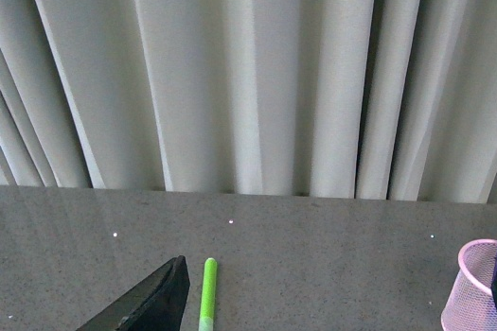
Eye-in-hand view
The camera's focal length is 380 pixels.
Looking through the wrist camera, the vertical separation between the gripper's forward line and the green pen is 25.5 centimetres down.
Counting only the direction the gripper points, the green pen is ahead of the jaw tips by 24.4 centimetres.
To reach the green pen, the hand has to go left.
